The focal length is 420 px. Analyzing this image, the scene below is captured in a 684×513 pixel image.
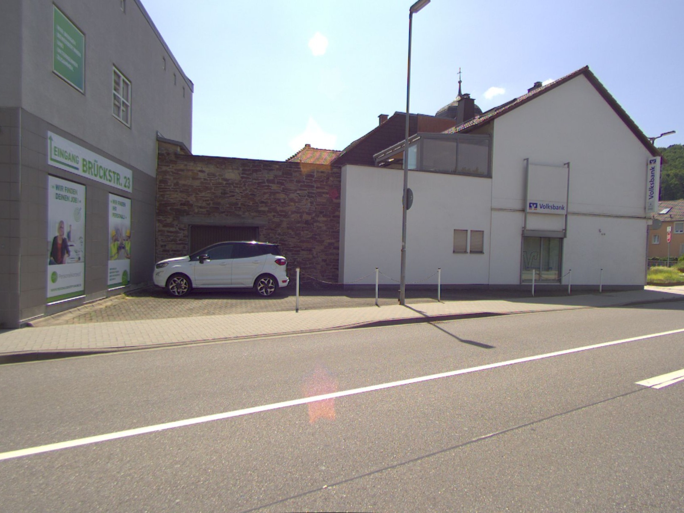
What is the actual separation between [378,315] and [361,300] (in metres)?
2.67

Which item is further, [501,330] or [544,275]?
[544,275]

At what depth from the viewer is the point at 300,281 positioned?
15989mm

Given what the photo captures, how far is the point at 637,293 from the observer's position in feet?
56.8

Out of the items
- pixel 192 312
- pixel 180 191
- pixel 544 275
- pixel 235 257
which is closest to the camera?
pixel 192 312

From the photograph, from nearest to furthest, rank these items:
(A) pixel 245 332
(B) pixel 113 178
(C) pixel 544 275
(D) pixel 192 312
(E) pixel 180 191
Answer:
(A) pixel 245 332
(D) pixel 192 312
(B) pixel 113 178
(E) pixel 180 191
(C) pixel 544 275

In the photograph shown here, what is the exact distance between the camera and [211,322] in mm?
8161

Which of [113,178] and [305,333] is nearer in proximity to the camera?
[305,333]

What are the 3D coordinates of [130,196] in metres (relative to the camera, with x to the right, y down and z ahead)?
(-6.33, -1.72, 12.45)

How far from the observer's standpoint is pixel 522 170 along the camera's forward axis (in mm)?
18362

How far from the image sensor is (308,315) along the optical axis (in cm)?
911

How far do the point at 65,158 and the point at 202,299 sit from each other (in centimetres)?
440

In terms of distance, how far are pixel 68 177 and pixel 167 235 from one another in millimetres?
5647

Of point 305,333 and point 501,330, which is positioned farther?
point 501,330

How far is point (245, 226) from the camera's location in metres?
15.5

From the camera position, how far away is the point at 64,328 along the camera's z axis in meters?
7.10

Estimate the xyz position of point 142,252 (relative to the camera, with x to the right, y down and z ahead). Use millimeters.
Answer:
(-6544, -144, 13627)

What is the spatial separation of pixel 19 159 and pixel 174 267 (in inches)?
205

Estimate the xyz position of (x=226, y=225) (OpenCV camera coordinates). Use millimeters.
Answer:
(-4241, -1080, 15304)

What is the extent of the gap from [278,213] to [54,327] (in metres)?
9.22

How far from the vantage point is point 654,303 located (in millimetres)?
14480

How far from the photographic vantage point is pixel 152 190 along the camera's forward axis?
47.2 ft

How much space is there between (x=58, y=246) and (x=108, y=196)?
2757 mm
